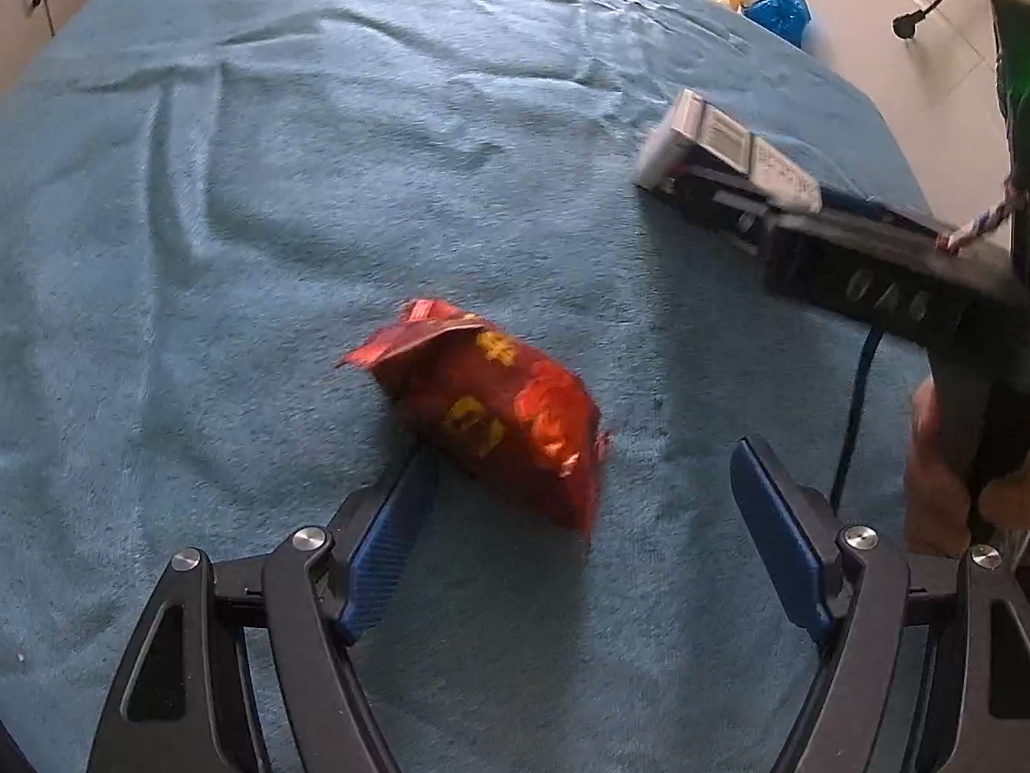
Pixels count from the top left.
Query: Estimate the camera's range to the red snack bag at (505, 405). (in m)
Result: About 0.107 m.
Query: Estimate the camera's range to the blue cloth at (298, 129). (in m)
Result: About 0.144 m.
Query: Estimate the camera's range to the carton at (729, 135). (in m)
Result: About 0.178 m.
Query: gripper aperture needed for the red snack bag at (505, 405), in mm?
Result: I'd put it at 35 mm.
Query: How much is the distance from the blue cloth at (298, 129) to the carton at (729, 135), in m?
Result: Around 0.172 m.
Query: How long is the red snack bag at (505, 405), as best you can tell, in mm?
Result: Best guess, 68 mm.
